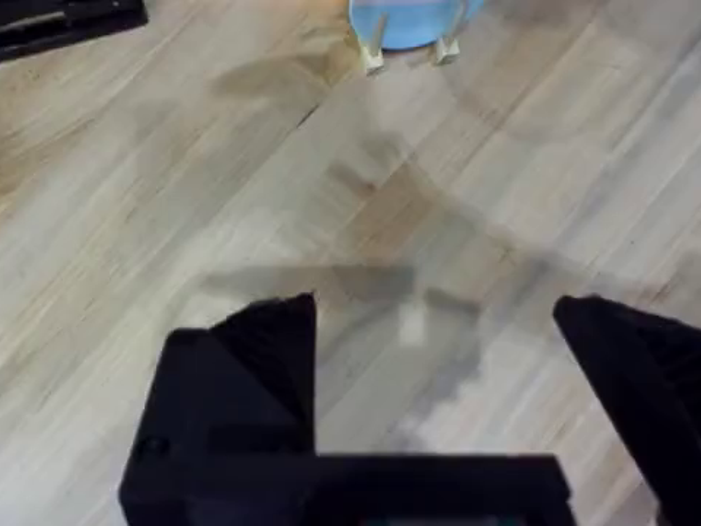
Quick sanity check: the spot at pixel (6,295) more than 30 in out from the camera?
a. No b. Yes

a.

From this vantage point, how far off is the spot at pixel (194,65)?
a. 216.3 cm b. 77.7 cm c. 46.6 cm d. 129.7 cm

c.

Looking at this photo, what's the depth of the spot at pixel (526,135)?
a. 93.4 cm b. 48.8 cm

b.

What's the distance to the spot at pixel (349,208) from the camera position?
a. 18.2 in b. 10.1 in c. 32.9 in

a.

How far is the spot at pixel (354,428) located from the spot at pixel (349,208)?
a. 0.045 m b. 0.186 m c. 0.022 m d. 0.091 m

b.

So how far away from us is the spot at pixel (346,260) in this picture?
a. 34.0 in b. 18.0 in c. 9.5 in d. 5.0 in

b.

